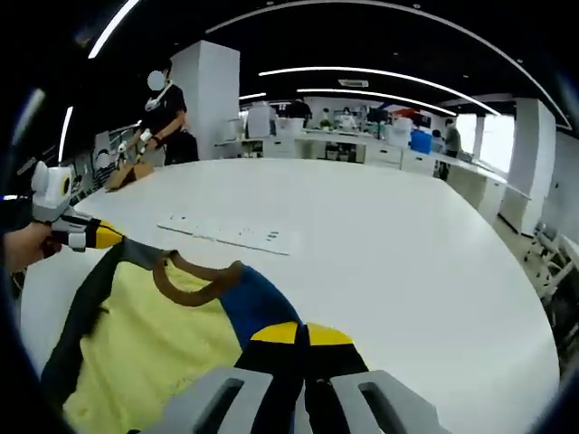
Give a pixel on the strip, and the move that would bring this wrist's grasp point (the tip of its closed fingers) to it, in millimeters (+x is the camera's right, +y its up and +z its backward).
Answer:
(231, 233), offset (-115, 53, -156)

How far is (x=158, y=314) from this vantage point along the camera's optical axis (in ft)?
0.409

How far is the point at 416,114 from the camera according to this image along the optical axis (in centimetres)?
339.0

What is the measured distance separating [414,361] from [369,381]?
4.28 inches

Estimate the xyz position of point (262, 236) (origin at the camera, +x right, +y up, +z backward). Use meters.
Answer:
(-0.052, -0.006, -0.275)

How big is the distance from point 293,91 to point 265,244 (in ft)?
19.185

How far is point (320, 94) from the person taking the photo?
446.1 centimetres

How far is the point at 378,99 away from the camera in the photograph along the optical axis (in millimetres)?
4154

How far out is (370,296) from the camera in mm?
178

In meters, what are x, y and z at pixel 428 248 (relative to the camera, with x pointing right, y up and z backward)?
(0.195, -0.024, -0.240)

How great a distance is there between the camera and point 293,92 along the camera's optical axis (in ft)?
14.646

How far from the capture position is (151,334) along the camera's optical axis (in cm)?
10.7

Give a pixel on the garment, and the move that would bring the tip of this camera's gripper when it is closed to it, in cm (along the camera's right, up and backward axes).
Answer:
(154, 344), offset (-12.8, -3.6, 2.5)

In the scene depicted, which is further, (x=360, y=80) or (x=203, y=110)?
(x=360, y=80)

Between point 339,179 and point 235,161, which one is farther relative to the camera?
point 235,161

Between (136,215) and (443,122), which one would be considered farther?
(443,122)

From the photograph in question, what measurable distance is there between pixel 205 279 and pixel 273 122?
7.822 feet

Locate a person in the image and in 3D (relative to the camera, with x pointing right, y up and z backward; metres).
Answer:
(163,117), at (-0.968, 0.821, -0.934)

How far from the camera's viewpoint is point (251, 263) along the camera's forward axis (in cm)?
22.6

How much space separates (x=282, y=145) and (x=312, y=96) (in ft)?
12.766
